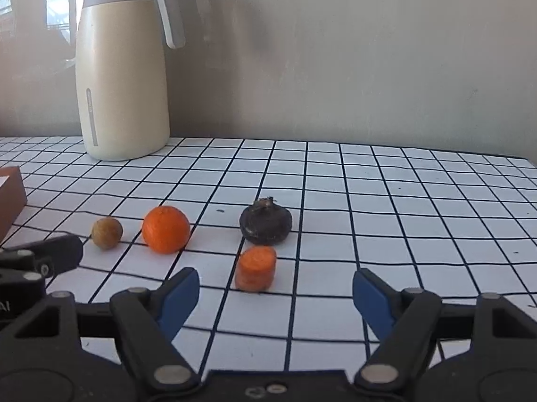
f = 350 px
[request] An arrow drawn on the photo from the small tan fruit near 106,231 to the orange carrot chunk near 255,269 points which way horizontally, left or right?
[reply] Right.
[request] Turned a quarter turn clockwise, would the small tan fruit near 106,231 sit above the orange carrot chunk near 255,269 in the picture?
[reply] Yes.
